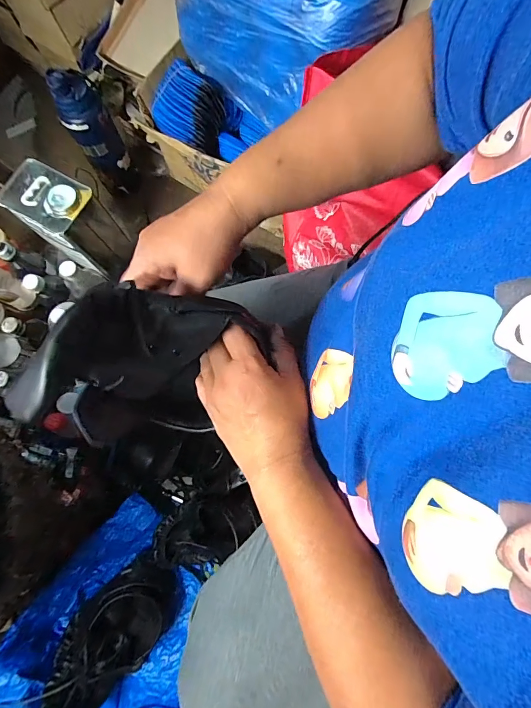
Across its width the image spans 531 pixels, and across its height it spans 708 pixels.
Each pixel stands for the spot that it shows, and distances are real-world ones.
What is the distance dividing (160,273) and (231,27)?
0.52 meters

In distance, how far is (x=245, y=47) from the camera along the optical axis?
0.56 meters

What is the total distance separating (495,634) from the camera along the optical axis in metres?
0.15

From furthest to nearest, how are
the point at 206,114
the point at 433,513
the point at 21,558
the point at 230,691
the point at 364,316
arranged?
the point at 206,114 > the point at 21,558 > the point at 230,691 > the point at 364,316 > the point at 433,513

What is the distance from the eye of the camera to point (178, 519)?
65.9 cm

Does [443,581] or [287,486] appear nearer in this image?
[443,581]

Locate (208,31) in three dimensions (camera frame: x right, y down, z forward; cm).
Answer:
(-9.3, -52.9, 58.2)

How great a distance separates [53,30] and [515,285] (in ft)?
3.31

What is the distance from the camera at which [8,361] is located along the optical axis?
0.75 metres

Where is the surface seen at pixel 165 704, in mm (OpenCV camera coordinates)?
(-181, 634, 682)

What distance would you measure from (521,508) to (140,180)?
970 millimetres

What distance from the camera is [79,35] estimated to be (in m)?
0.73

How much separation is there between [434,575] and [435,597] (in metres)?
0.01

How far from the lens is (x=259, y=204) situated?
26.9 centimetres

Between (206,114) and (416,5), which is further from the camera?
(206,114)

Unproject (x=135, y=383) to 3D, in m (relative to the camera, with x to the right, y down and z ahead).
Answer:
(-0.108, 0.024, 0.305)

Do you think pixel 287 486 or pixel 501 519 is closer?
pixel 501 519

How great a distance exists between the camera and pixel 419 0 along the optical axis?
0.52 meters

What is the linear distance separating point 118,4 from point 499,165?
986 mm

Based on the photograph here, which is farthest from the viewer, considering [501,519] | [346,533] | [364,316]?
[346,533]

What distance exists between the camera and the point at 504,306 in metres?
0.15

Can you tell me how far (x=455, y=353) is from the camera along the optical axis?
6.68 inches

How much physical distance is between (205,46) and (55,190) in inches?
14.27
